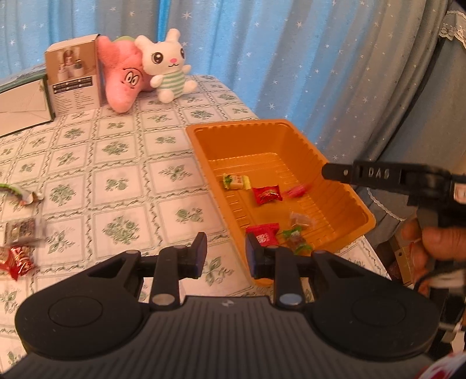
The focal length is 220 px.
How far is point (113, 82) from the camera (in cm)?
42.9
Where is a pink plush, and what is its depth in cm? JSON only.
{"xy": [125, 79], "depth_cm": 44.4}
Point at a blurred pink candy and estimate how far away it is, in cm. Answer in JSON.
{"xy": [297, 191], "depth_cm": 36.7}
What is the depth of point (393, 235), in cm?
105.3
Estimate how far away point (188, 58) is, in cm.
63.9
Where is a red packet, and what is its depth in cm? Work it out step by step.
Pixel: (266, 194)
Edges: (254, 197), (280, 191)
Span in pixels = √((280 - 254)² + (197 - 191)²) = 27 px
Physical span ≈ 4.4 cm
Depth = focal length × physical span / span in pixels = 220 × 4.4 / 27 = 35.9 cm
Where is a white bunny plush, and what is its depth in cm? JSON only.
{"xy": [169, 64], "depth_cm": 44.8}
